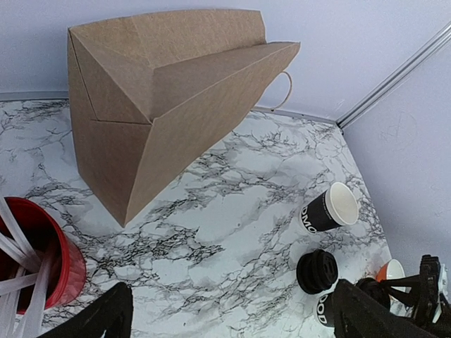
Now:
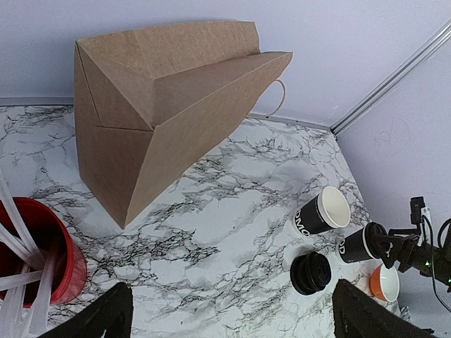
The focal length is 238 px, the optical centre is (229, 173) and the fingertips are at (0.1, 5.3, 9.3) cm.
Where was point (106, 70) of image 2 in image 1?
[100, 59]
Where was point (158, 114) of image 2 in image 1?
[157, 106]
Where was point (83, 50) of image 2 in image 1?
[76, 38]
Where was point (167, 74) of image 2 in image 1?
[167, 63]
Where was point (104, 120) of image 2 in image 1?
[99, 113]
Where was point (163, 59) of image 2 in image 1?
[163, 47]
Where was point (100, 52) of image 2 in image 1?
[94, 40]
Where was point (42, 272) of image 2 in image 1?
[37, 275]
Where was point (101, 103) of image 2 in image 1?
[95, 94]
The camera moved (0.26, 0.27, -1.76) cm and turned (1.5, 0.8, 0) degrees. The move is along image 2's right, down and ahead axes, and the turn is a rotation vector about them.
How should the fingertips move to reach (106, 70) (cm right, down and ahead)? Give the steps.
Same point in image 1: (100, 59)
Lens distortion: too large to triangulate
Depth by eye ≈ 15.6 cm
Right of the camera ≈ -9.6 cm
Down from the camera ≈ -8.0 cm
From the fingertips = (right, down, depth) - fingertips = (-9.6, -8.0, 15.6) - (0.1, 5.3, 9.3) = (-9.7, -13.3, 6.3) cm
Would closing now pinch that exact spot? no
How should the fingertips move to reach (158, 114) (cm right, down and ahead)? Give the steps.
Same point in image 1: (157, 106)
Lens distortion: small
Without the rotation = (157, 106) rotated by (-1.5, -0.8, 0) degrees = (154, 112)
Parallax in x = 154 - 158 = -4 px, too small to triangulate
Depth by eye ≈ 16.4 cm
Right of the camera ≈ -5.2 cm
Down from the camera ≈ -4.3 cm
From the fingertips = (right, down, depth) - fingertips = (-5.2, -4.3, 16.4) - (0.1, 5.3, 9.3) = (-5.3, -9.6, 7.1) cm
Would closing now pinch that exact spot? no
